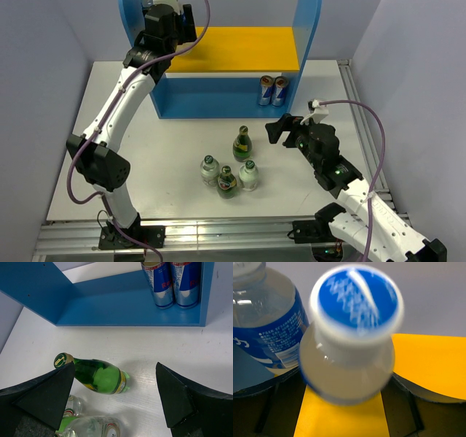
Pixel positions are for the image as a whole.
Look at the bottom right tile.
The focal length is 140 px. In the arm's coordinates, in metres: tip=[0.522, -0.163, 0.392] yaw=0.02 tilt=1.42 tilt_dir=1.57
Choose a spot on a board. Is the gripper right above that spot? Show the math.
Board: at (429, 360)
Going straight down, the gripper lands at: (339, 392)
Gap right in the image ≈ 0.171 m
Gap up in the image ≈ 0.064 m
Image right, in the arm's axes = (cos(yaw), sin(yaw)) = (cos(0.02), sin(0.02)) = (1.000, 0.020)
Image up, in the arm's axes = (-sin(yaw), cos(yaw)) = (-0.020, 1.000)
Move = gap right × image right + gap up × image up = 0.171 × (1.000, 0.020) + 0.064 × (-0.020, 1.000) = (0.170, 0.067) m
Goal = tip + move = (0.522, -0.163) + (0.170, 0.067) = (0.692, -0.096) m
Distance to move = √(0.170² + 0.067²) = 0.183 m
Lined up (within 0.02 m)? 0.183 ≥ 0.02, so no
